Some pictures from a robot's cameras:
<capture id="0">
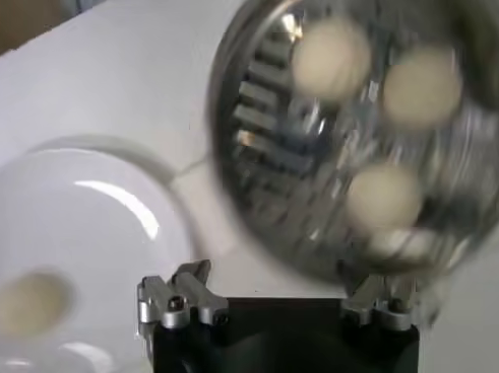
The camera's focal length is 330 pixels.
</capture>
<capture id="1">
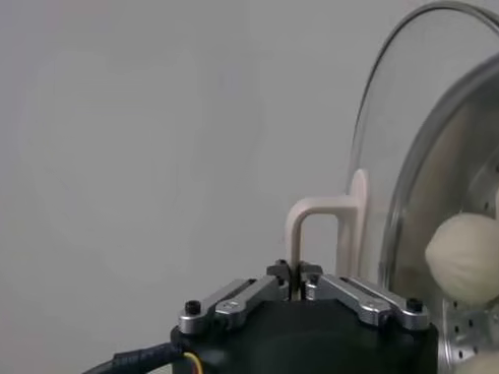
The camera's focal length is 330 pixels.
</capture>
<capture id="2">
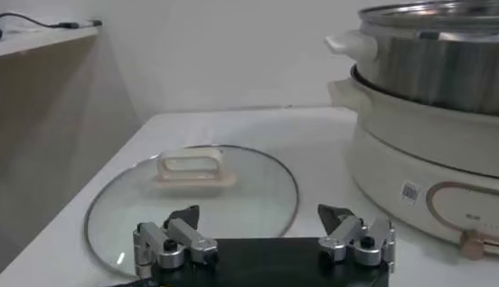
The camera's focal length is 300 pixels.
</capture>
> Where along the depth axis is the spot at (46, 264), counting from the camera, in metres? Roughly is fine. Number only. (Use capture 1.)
0.55
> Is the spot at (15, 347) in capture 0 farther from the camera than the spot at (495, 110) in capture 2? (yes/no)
yes
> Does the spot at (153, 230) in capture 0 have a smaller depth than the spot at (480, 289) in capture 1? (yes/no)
no
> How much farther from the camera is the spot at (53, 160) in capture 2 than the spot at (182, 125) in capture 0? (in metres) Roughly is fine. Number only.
0.33
